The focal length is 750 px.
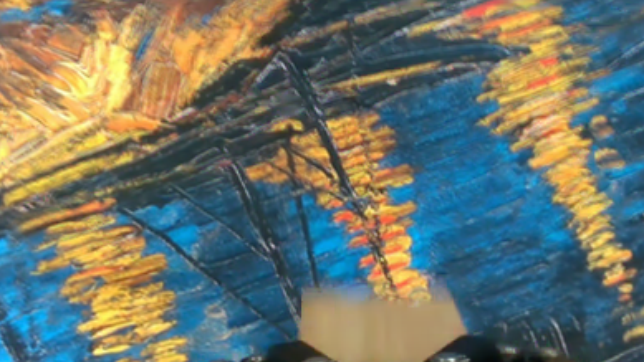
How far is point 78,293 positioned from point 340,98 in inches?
6.88

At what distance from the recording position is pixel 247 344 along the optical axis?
1.374 feet

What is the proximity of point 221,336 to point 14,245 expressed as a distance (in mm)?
118

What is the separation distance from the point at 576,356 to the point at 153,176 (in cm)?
25.5

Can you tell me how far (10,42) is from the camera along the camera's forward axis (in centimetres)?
40.2

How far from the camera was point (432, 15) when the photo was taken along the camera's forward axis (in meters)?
0.397

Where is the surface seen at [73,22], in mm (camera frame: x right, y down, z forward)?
(-129, -83, 401)

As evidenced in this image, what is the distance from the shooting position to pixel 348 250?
1.352 ft

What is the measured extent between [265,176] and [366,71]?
7.8 cm

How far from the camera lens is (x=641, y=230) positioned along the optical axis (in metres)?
0.408

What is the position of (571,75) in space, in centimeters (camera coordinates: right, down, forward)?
(13.7, -5.8, 39.9)

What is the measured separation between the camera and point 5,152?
1.343ft

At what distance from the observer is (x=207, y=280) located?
414 mm

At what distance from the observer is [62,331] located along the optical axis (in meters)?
0.420

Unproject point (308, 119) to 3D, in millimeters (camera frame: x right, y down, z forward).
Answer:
(-7, -33, 404)

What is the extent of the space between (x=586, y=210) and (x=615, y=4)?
115 millimetres

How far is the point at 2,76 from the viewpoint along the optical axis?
1.327 ft

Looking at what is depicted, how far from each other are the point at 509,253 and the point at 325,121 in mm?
126
